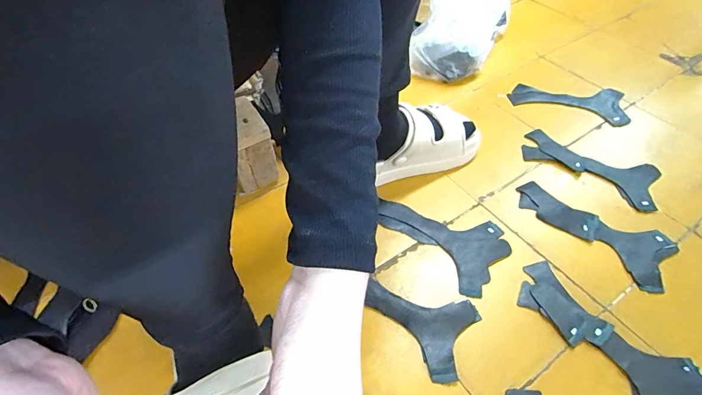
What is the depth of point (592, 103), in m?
0.700
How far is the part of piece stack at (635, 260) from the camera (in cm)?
50.3
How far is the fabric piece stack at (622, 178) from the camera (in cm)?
60.0
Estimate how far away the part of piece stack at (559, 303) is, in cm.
45.6
